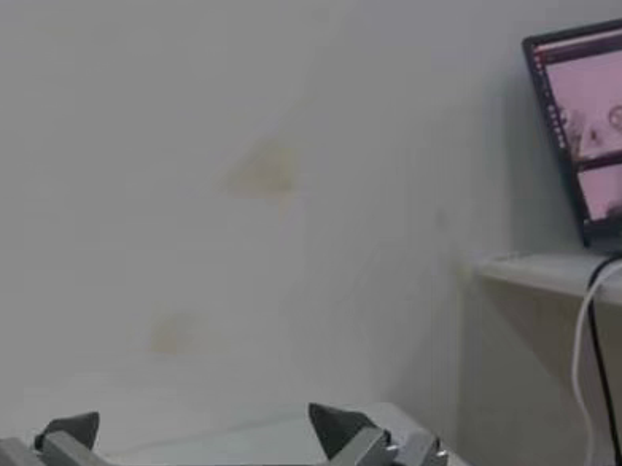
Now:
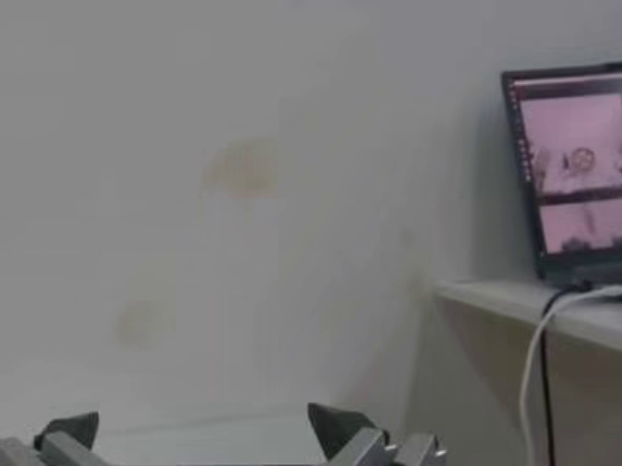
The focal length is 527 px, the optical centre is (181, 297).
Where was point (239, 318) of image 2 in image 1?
[275, 318]
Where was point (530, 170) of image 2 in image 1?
[564, 136]
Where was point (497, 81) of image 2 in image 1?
[518, 49]
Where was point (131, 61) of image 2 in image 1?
[143, 78]
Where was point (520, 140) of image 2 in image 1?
[550, 106]
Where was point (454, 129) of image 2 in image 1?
[477, 104]
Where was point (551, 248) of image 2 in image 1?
[595, 215]
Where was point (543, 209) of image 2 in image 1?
[582, 174]
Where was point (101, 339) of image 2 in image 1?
[140, 351]
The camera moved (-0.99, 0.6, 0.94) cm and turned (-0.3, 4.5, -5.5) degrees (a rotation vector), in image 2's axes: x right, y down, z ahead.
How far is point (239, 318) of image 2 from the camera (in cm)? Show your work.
Match in image 1: (275, 318)
Lens distortion: small
Corrected for the turn = (275, 318) rotated by (0.3, -4.5, 5.5) degrees = (231, 322)
Disparity in x = 231 - 239 = -8 px, too small to triangulate
Depth by eye ≈ 67.7 cm
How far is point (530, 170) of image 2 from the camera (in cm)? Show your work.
Match in image 1: (564, 136)
Lens distortion: too large to triangulate
Depth by eye ≈ 67.4 cm
